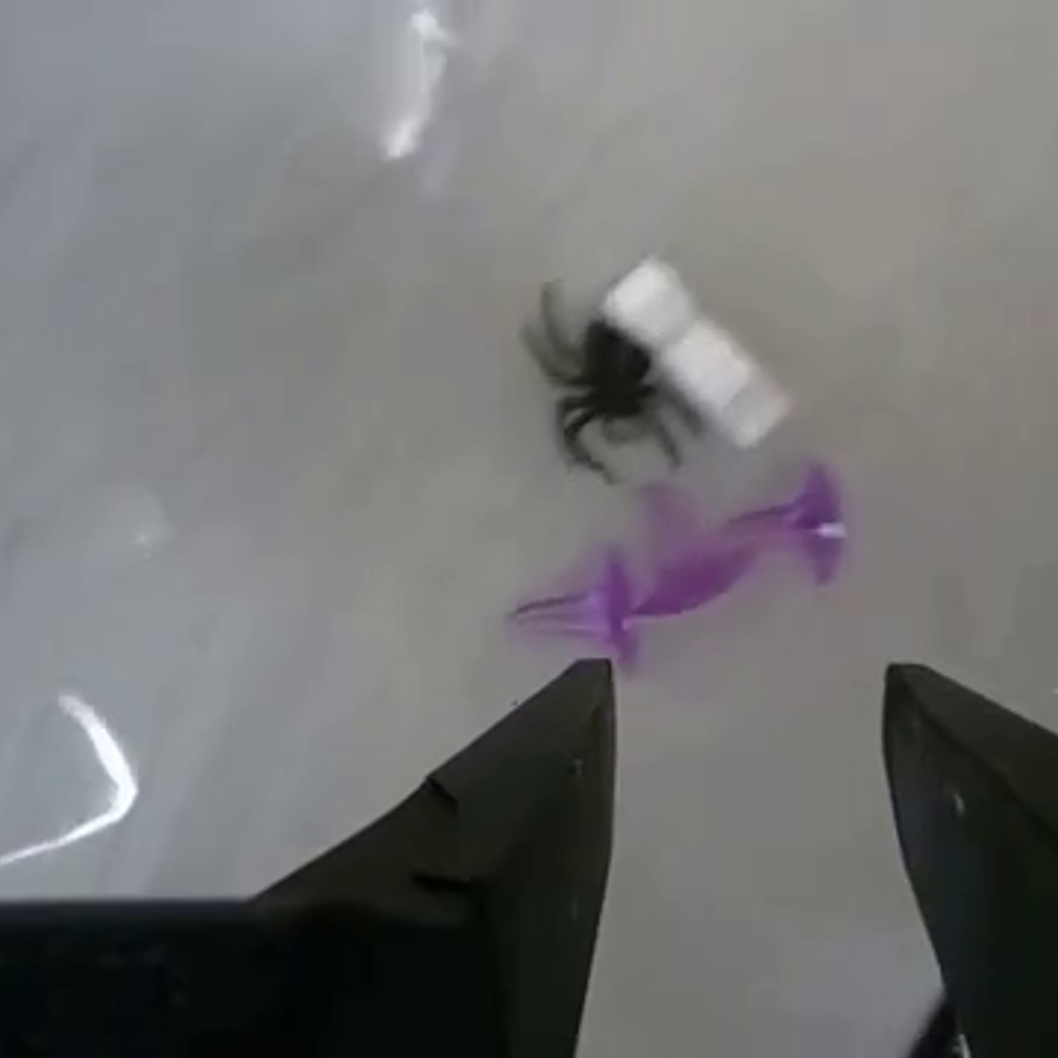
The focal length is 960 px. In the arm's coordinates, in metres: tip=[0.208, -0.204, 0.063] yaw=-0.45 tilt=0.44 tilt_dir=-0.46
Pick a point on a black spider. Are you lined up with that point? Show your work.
Black spider: at (601, 383)
Going straight down, the gripper lands at: (560, 527)
Offset right in the image ≈ 0.007 m
Offset up in the image ≈ 0.025 m
Image right, in the arm's axes = (cos(yaw), sin(yaw)) = (cos(-0.45), sin(-0.45)) = (0.900, -0.435)
Image up, in the arm's axes = (-sin(yaw), cos(yaw)) = (0.435, 0.900)
Move = offset right · image right + offset up · image up = 0.007 · (0.900, -0.435) + 0.025 · (0.435, 0.900) = (0.017, 0.019) m
New position = tip + move = (0.208, -0.204) + (0.017, 0.019) = (0.225, -0.185) m
Distance to move = √(0.017² + 0.019²) = 0.025 m
Lined up (within 0.02 m)? 0.025 ≥ 0.02, so no
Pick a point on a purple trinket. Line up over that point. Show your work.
Purple trinket: at (683, 571)
Going straight down, the gripper lands at: (560, 527)
Offset right in the image ≈ 0.024 m
Offset up in the image ≈ -0.013 m
Image right, in the arm's axes = (cos(yaw), sin(yaw)) = (cos(-0.45), sin(-0.45)) = (0.900, -0.435)
Image up, in the arm's axes = (-sin(yaw), cos(yaw)) = (0.435, 0.900)
Move = offset right · image right + offset up · image up = 0.024 · (0.900, -0.435) + (-0.013) · (0.435, 0.900) = (0.016, -0.022) m
New position = tip + move = (0.208, -0.204) + (0.016, -0.022) = (0.224, -0.226) m
Distance to move = √(0.016² + (-0.022)²) = 0.027 m
Lined up before moving (within 0.02 m)? 0.027 ≥ 0.02, so no
